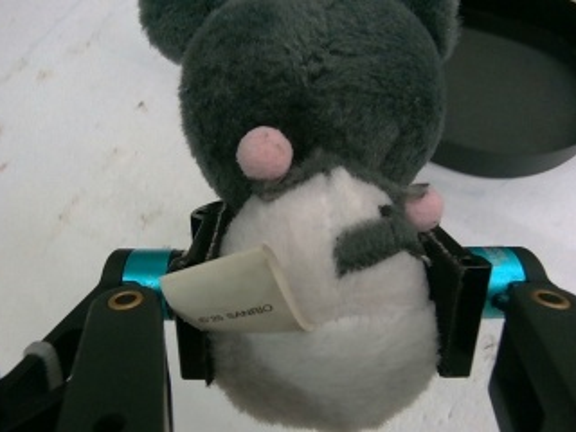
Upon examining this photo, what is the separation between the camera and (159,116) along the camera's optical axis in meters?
0.332

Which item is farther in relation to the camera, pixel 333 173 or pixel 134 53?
pixel 134 53

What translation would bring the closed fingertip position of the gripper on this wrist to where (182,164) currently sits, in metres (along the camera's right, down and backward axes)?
(-0.087, -0.047, -0.194)

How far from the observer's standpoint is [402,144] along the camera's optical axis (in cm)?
7.8

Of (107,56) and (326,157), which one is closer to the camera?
(326,157)

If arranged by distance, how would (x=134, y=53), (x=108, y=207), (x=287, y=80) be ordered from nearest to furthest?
1. (x=287, y=80)
2. (x=108, y=207)
3. (x=134, y=53)

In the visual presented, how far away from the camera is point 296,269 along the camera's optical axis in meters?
0.071

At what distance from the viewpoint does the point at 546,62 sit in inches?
11.96

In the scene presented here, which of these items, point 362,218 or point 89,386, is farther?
point 362,218

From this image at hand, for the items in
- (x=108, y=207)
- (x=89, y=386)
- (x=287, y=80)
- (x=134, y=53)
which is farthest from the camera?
(x=134, y=53)

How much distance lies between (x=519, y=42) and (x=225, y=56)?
1.077 ft

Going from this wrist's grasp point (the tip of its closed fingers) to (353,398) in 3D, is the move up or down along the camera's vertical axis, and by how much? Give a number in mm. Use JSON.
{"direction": "down", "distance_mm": 28}

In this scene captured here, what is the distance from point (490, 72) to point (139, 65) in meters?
0.303

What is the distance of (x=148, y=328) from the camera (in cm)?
6.1

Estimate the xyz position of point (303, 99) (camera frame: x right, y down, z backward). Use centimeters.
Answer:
(0.3, -2.1, -7.2)

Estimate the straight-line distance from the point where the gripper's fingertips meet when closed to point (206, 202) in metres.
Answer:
0.189

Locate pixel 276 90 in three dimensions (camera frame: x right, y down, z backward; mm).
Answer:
(-2, -23, -71)

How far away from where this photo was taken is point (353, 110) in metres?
0.072

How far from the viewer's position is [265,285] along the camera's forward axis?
0.067 metres

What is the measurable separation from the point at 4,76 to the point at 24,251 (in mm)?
214

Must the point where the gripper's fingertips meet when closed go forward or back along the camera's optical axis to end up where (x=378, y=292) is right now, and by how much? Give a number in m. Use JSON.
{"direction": "back", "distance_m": 0.038}

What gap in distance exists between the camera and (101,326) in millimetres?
61

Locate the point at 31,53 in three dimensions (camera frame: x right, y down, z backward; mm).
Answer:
(-271, -172, -397)

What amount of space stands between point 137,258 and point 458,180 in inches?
9.65

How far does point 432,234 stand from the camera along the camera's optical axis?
0.296ft

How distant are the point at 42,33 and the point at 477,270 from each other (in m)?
0.496

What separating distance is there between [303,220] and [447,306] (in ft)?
0.118
